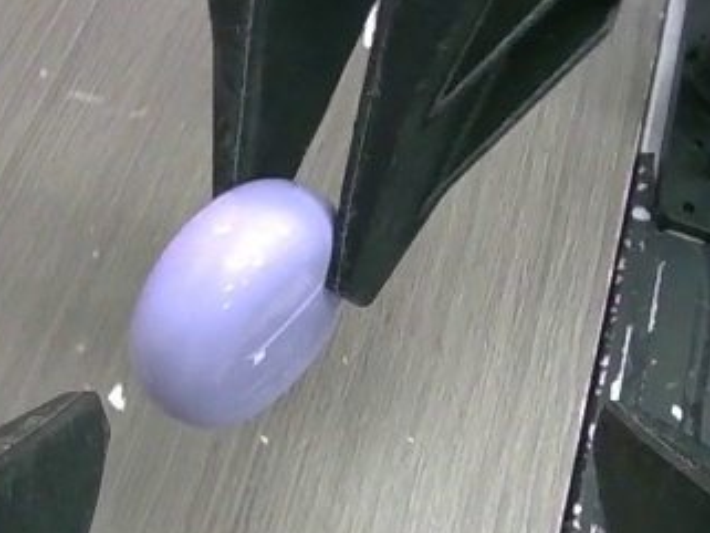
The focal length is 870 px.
From the lens, point (693, 3) is about 48 cm away.
Relative to the camera, point (357, 492) sits at a depth of 35 cm.
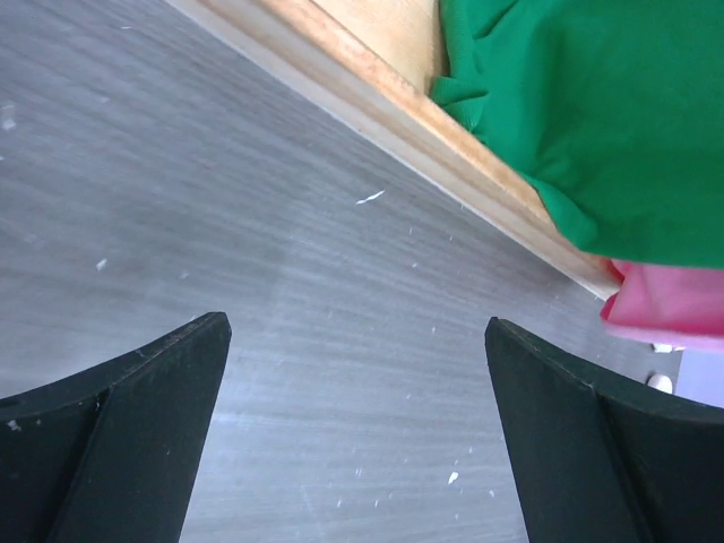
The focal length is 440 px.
From the lens, point (102, 513) is about 8 cm away.
Relative to the camera, point (663, 187) sits at a depth of 27 cm.
